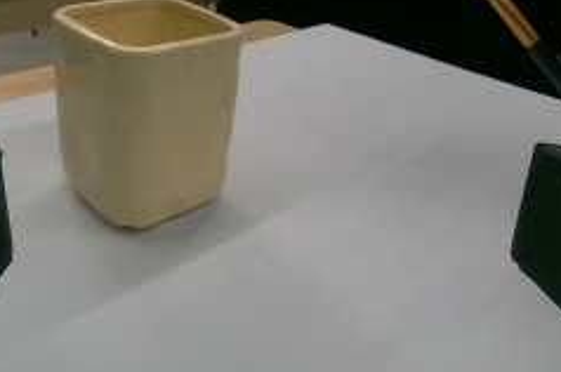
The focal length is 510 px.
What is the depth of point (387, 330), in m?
0.25
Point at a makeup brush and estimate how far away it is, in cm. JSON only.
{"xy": [531, 38], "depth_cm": 25.7}
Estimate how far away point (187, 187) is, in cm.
29.3
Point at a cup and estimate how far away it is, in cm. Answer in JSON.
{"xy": [147, 69], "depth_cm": 23.8}
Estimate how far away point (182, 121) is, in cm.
26.6
